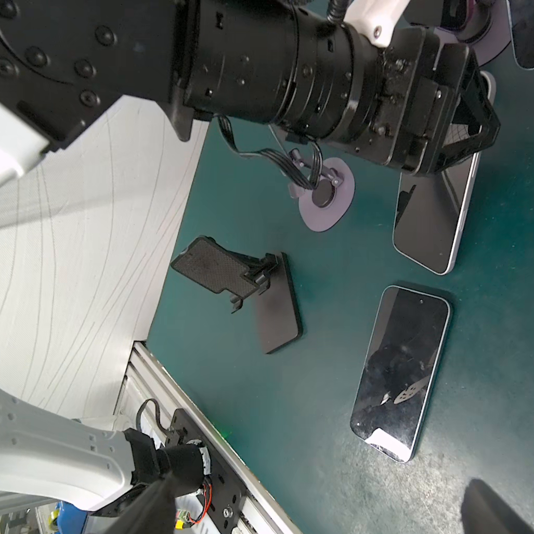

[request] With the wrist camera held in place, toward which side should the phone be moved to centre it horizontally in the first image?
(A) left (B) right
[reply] A
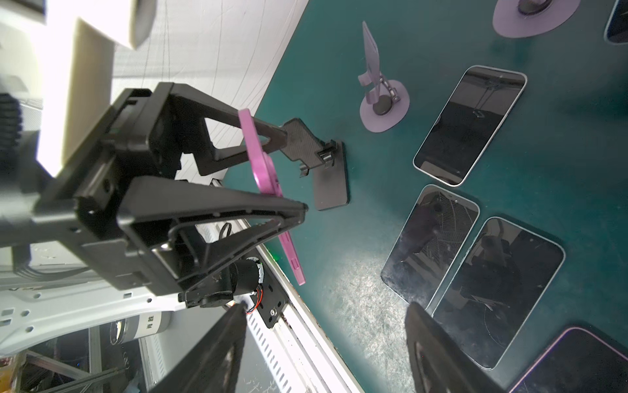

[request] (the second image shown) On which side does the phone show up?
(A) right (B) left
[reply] A
